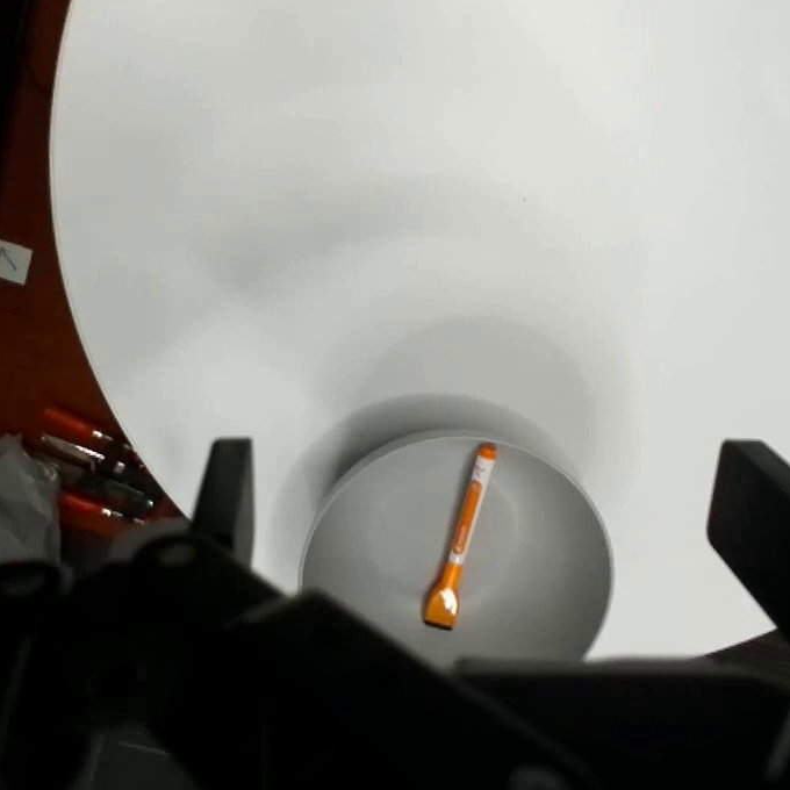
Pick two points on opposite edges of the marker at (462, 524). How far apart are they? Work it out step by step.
Actual size ≈ 11.2 cm
Edge pixels: (437, 627), (482, 445)
Size in the image = sqrt((482 - 437)^2 + (627 - 445)^2) = 187 px
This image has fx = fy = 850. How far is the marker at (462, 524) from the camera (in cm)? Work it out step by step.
Distance = focal length * actual size / size in the image = 850 * 11.2 / 187 = 50.9 cm
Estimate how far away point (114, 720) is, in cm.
11.7
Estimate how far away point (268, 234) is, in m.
0.472
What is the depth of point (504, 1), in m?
0.450
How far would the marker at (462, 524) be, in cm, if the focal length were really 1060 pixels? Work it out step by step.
Distance = focal length * actual size / size in the image = 1060 * 11.2 / 187 = 63.5 cm
